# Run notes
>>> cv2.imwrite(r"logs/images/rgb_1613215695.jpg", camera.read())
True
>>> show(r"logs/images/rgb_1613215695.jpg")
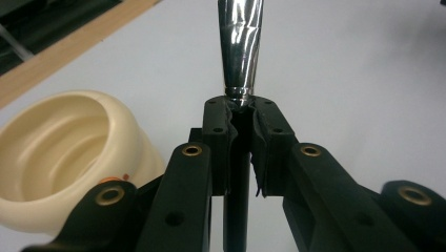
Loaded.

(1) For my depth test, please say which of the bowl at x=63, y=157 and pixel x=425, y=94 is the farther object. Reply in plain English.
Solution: Between the bowl at x=63, y=157 and pixel x=425, y=94, the object deeper in the scene is pixel x=425, y=94.
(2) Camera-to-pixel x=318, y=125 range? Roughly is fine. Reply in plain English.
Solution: Relative to the camera, pixel x=318, y=125 sits at a depth of 10 inches.
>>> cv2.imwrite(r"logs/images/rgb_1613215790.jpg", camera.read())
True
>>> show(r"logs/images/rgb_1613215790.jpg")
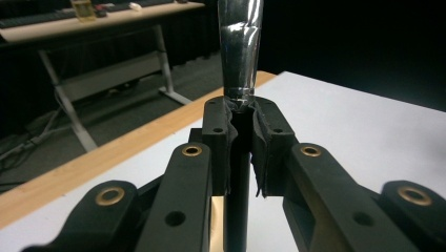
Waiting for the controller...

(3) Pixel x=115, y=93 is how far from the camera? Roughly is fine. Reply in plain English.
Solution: The camera sees pixel x=115, y=93 at a depth of 84 inches.
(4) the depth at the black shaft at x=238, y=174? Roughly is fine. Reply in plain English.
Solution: In this image, the depth of the black shaft at x=238, y=174 is roughly 4 inches.
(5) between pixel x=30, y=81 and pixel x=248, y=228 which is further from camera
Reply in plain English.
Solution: Seen from the camera, of pixel x=30, y=81 and pixel x=248, y=228 the further one is pixel x=30, y=81.
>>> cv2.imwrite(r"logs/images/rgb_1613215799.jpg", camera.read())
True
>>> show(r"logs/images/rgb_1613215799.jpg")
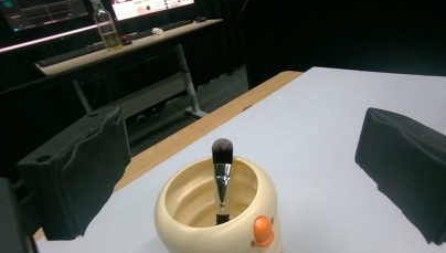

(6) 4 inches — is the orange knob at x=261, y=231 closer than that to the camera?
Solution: no
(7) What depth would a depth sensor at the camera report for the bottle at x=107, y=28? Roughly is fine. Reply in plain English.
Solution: The bottle at x=107, y=28 has a depth from the camera of 46 inches.
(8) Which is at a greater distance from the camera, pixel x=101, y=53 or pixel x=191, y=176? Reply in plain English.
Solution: In this photo, of pixel x=101, y=53 and pixel x=191, y=176, the more distant one is pixel x=101, y=53.
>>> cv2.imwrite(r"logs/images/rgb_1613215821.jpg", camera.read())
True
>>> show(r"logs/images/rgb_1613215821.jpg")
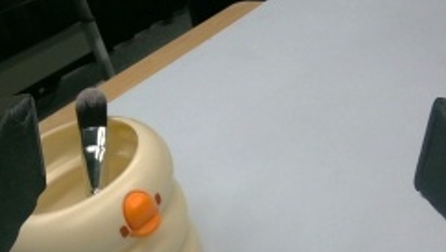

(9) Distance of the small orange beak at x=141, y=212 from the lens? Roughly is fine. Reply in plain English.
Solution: The range from the camera to the small orange beak at x=141, y=212 is 7 inches.
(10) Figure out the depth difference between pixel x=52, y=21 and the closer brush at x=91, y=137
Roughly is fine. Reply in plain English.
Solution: Measured from the camera, pixel x=52, y=21 sits behind the brush at x=91, y=137 by 62 inches.
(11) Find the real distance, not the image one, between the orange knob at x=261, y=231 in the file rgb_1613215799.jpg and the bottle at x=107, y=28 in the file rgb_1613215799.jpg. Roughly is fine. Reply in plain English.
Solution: The segment joining the orange knob at x=261, y=231 in the file rgb_1613215799.jpg and the bottle at x=107, y=28 in the file rgb_1613215799.jpg has a length of 51 inches.
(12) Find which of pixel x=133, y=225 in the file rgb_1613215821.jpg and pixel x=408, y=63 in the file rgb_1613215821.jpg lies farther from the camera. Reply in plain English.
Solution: Of the two, pixel x=133, y=225 in the file rgb_1613215821.jpg and pixel x=408, y=63 in the file rgb_1613215821.jpg, the farther is pixel x=408, y=63 in the file rgb_1613215821.jpg.
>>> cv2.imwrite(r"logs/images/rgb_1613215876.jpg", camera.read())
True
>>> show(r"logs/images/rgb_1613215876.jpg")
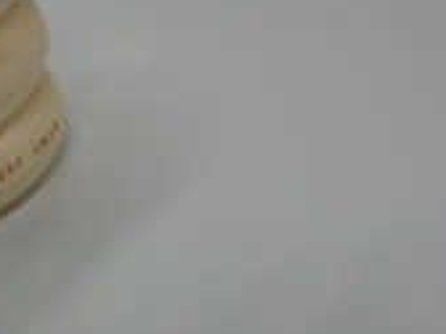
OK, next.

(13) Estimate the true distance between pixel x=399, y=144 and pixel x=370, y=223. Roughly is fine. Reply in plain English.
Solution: Between pixel x=399, y=144 and pixel x=370, y=223, the distance is 2 inches.
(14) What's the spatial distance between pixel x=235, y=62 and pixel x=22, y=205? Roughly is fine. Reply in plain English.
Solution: The distance from pixel x=235, y=62 to pixel x=22, y=205 is 5 inches.
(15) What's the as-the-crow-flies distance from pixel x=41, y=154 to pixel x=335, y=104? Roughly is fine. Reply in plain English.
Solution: Pixel x=41, y=154 and pixel x=335, y=104 sit about 5 inches from each other.
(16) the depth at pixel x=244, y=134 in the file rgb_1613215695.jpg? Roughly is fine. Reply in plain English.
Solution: Relative to the camera, pixel x=244, y=134 in the file rgb_1613215695.jpg sits at a depth of 4 inches.
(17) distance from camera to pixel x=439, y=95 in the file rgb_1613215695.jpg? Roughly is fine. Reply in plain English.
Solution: Looking through the camera, pixel x=439, y=95 in the file rgb_1613215695.jpg is about 11 inches away.
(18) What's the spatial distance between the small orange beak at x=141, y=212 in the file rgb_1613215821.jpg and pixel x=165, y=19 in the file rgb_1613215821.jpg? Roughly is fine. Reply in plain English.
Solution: Going straight from the small orange beak at x=141, y=212 in the file rgb_1613215821.jpg to pixel x=165, y=19 in the file rgb_1613215821.jpg covers 107 inches.
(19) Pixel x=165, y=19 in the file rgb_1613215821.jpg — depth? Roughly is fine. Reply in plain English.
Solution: In camera coordinates, pixel x=165, y=19 in the file rgb_1613215821.jpg has a depth of 109 inches.
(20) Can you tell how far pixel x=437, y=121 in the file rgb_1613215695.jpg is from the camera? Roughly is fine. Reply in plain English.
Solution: From the lens, pixel x=437, y=121 in the file rgb_1613215695.jpg is about 10 inches away.
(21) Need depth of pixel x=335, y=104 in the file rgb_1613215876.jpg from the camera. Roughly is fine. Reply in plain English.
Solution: The image puts pixel x=335, y=104 in the file rgb_1613215876.jpg at a depth of 10 inches.
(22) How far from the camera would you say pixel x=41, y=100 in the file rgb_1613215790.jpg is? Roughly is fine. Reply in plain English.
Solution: Along the camera's viewing axis, pixel x=41, y=100 in the file rgb_1613215790.jpg is 63 inches out.
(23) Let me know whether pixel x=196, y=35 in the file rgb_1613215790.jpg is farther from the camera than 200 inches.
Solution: no
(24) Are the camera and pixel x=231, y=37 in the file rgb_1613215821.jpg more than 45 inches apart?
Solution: no
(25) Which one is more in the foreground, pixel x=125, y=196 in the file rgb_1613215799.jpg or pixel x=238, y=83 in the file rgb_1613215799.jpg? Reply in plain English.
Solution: Weighing pixel x=125, y=196 in the file rgb_1613215799.jpg against pixel x=238, y=83 in the file rgb_1613215799.jpg for camera distance, the nearer is pixel x=125, y=196 in the file rgb_1613215799.jpg.
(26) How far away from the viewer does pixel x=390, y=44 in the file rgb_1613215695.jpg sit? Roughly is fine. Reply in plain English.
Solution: Pixel x=390, y=44 in the file rgb_1613215695.jpg appears at a camera distance of 13 inches.
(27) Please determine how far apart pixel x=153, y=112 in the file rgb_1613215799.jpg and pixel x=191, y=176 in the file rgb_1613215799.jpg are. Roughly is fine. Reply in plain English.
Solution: The distance of pixel x=153, y=112 in the file rgb_1613215799.jpg from pixel x=191, y=176 in the file rgb_1613215799.jpg is about 85 inches.
